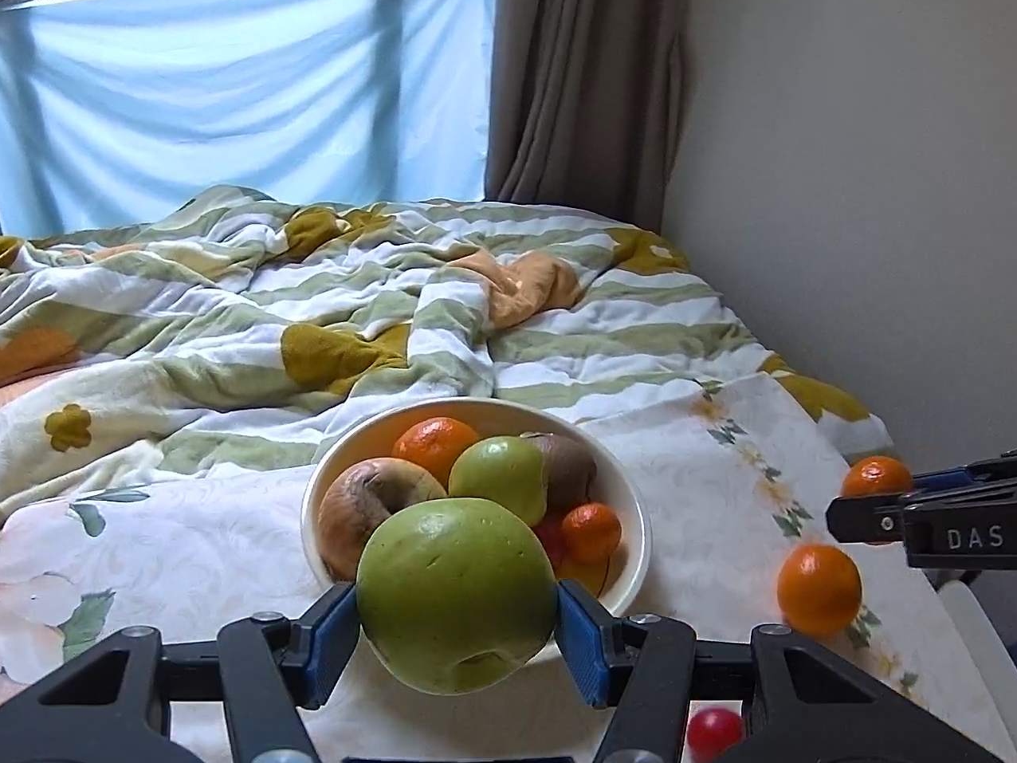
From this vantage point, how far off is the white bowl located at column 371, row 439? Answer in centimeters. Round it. Approx. 37 centimetres
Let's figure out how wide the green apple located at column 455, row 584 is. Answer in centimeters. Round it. Approx. 5 centimetres
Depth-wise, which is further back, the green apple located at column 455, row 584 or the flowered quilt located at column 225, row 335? The flowered quilt
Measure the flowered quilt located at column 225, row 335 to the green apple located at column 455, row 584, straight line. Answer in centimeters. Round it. Approx. 73 centimetres
